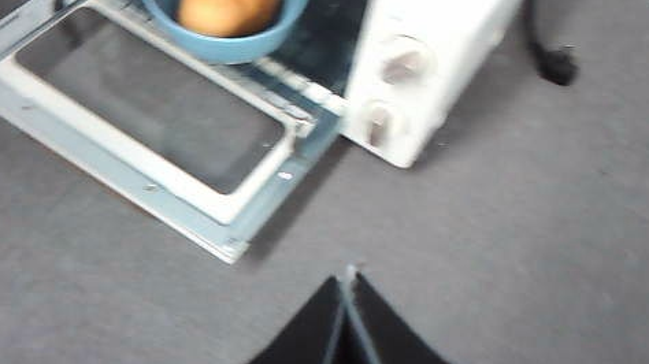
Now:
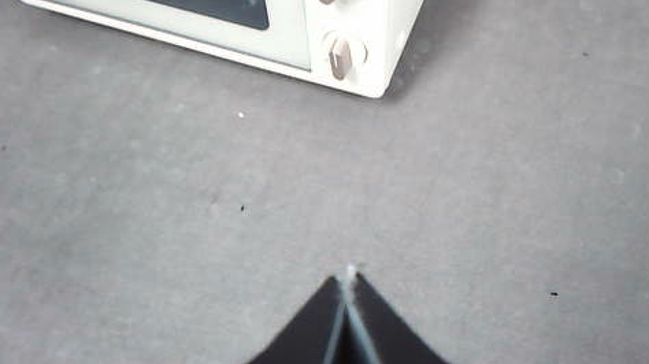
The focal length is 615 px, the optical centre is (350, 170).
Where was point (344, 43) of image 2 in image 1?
[387, 114]
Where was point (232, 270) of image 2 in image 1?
[221, 302]
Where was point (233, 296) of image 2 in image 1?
[216, 329]
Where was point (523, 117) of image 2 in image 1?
[532, 220]
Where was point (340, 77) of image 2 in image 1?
[373, 143]
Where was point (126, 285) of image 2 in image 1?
[115, 291]
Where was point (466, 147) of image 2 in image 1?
[472, 236]
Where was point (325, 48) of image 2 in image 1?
[366, 115]
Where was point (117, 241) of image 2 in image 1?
[116, 244]
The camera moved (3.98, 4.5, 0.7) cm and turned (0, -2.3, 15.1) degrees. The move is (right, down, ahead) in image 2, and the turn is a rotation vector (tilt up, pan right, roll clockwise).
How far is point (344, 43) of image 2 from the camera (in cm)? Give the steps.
In image 1: (387, 114)
Lens distortion: small
With the camera's turn undone = (387, 114) rotated by (0, 2.3, -15.1) degrees = (396, 103)
Disparity in y = 103 − 43 = 60 px
Pixels from centre = 103 − 170 = -67 px
Depth = (focal length × move down − pixels from centre × move ahead) ÷ disparity = (615 × 4.5 − (-67) × 0.7) ÷ 60 = (2767.5 − (-46.9)) ÷ 60 = 2814.4 ÷ 60 = 46.9 cm
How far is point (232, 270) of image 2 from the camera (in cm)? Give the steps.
In image 1: (221, 302)
Lens distortion: small
With the camera's turn undone = (221, 302) rotated by (0, 2.3, -15.1) degrees = (285, 327)
Disparity in y = 327 − 270 = 57 px
Pixels from centre = 327 − 170 = 157 px
Depth = (focal length × move down − pixels from centre × move ahead) ÷ disparity = (615 × 4.5 − 157 × 0.7) ÷ 57 = (2767.5 − 109.9) ÷ 57 = 2657.6 ÷ 57 = 46.6 cm
